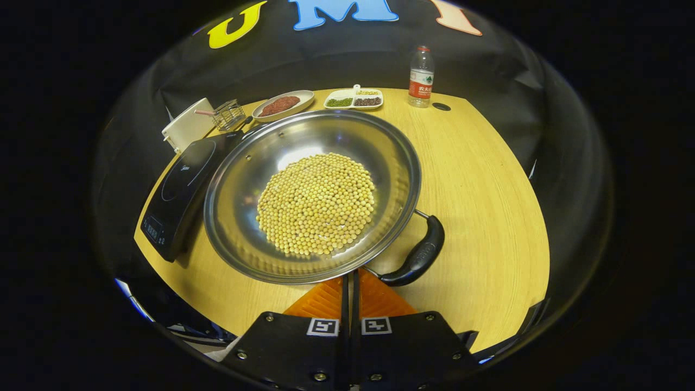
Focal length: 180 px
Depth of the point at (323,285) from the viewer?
11.4 cm.

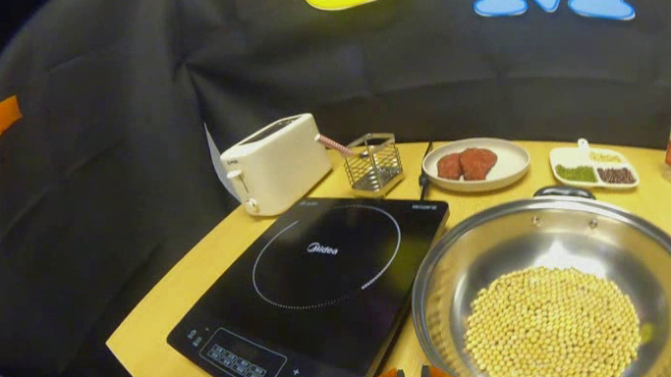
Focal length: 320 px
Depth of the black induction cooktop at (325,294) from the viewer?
30.7 cm.

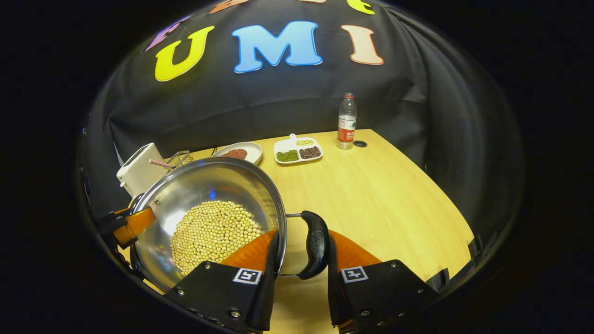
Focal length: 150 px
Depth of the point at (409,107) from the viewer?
53.0 cm.

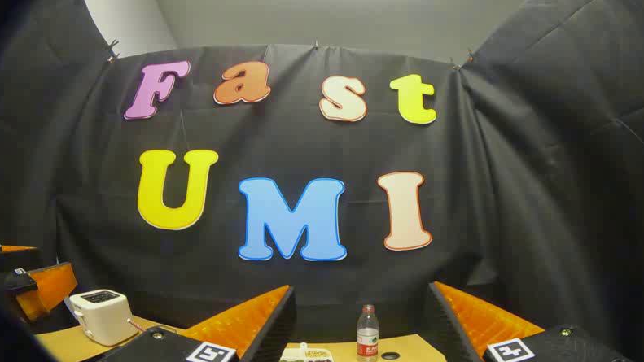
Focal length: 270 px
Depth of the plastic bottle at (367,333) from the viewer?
58.3 cm.

